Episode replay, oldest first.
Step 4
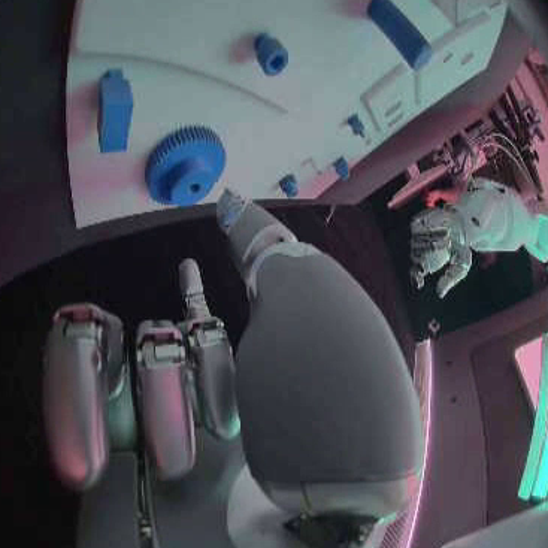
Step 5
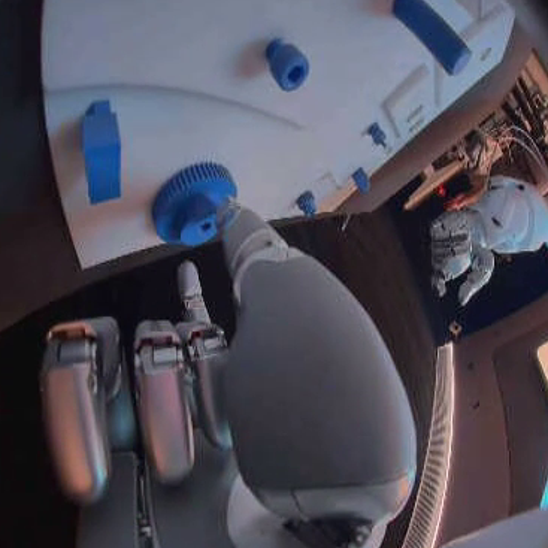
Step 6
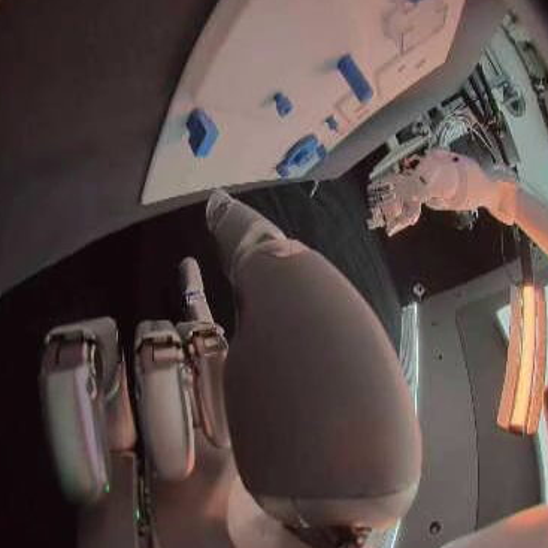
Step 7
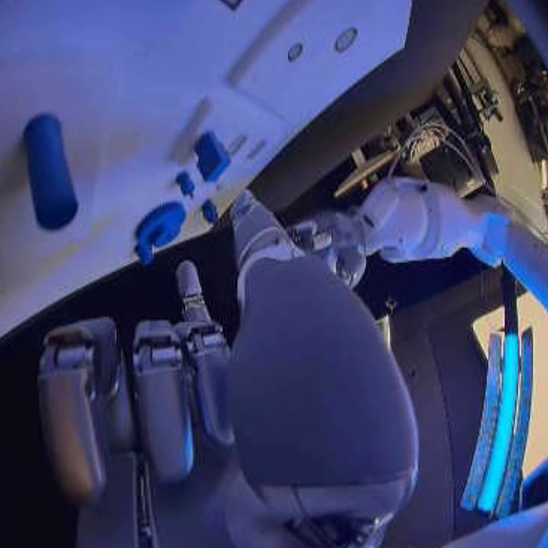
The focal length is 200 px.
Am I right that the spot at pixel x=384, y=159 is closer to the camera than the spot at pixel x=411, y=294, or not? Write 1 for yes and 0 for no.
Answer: 1
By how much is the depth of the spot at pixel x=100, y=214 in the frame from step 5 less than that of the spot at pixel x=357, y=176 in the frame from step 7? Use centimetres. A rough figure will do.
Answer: 139 centimeters
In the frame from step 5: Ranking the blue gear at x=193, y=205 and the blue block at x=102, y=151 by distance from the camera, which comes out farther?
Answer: The blue gear
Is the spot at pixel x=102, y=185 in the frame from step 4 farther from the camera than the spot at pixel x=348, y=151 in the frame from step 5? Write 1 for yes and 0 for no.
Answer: 0
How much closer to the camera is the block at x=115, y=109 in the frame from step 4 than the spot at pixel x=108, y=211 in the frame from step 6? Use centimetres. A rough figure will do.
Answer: 10 centimeters
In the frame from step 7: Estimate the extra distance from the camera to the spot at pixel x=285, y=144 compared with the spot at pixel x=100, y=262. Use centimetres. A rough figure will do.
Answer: Approximately 8 centimeters
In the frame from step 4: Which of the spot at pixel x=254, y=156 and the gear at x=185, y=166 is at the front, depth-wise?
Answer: The gear at x=185, y=166
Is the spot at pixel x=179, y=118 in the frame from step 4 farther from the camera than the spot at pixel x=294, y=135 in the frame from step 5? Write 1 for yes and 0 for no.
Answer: 0
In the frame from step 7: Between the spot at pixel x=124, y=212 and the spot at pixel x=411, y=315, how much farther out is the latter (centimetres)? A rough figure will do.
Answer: Approximately 230 centimeters
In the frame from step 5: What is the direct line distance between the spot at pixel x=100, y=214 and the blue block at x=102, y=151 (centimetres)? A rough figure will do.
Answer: Approximately 6 centimeters
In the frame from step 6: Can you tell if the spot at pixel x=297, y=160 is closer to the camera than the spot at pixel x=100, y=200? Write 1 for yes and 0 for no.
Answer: 0
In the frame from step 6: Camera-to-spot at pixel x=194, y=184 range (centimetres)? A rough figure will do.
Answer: Approximately 22 centimeters
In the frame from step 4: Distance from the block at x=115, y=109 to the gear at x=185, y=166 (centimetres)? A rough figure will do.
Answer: Approximately 6 centimeters
